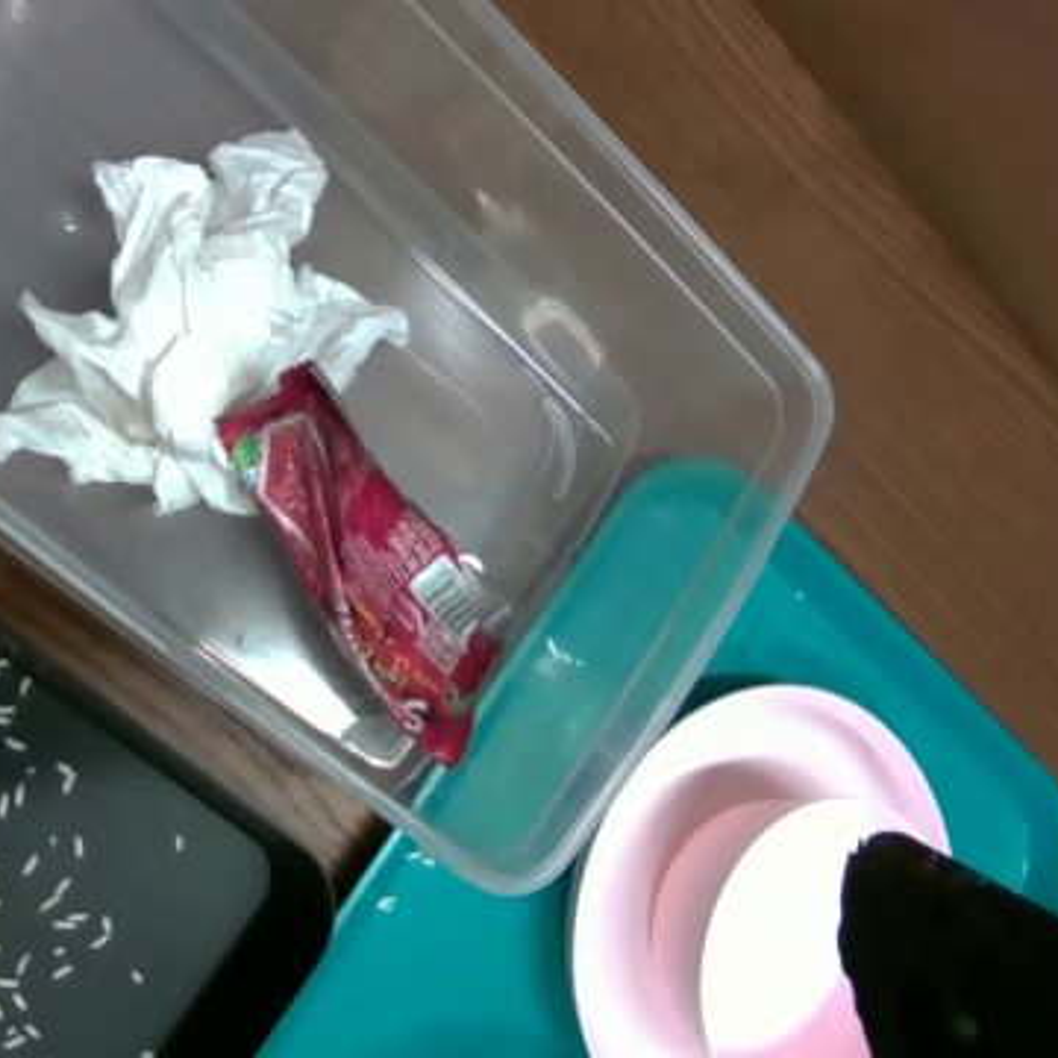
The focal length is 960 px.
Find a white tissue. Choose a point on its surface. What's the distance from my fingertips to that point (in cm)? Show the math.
Where the fingertips would meet: pixel (382, 870), depth ≈ 9.5 cm
White tissue: pixel (221, 318), depth ≈ 27.6 cm
Forward = object depth - fingertip depth = 27.6 - 9.5 = 18.1 cm
Right of the fingertips ≈ -4.8 cm
Down from the fingertips ≈ -9.6 cm
Distance = √(forward² + right² + down²) = √(18.1² + (-4.8)² + (-9.6)²) = 21.0 cm
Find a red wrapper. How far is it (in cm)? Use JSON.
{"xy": [377, 559], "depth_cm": 31.0}
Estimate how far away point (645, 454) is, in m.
0.376
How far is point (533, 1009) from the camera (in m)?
0.354
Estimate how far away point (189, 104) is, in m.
0.330
